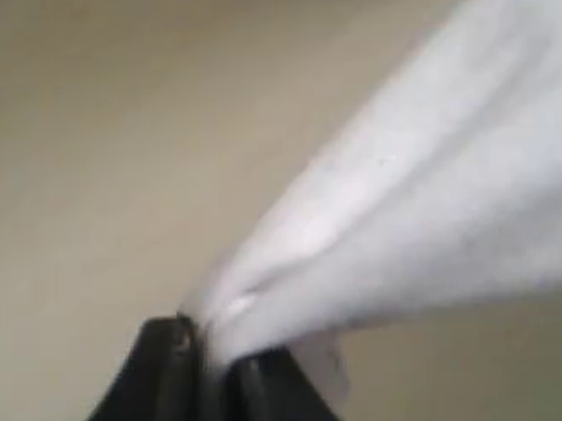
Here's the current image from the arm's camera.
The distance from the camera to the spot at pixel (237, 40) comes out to 40 centimeters.
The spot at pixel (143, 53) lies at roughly 42 centimeters from the camera.
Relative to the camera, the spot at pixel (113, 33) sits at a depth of 42 centimeters.
